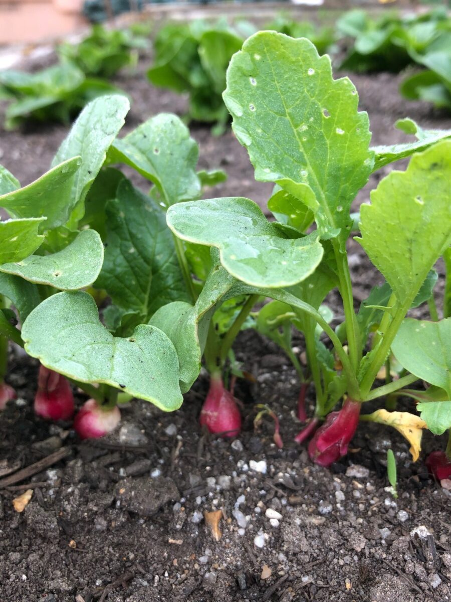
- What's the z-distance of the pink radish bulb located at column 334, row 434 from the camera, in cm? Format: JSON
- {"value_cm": 33.2}
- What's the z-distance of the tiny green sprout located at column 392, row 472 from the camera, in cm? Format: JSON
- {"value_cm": 33.3}
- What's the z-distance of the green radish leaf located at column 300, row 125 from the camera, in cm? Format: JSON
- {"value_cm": 30.0}
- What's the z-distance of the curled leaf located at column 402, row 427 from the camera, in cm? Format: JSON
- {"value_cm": 32.5}
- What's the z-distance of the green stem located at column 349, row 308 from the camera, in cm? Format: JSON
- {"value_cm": 31.2}
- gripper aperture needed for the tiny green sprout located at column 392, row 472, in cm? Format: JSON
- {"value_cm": 0.4}
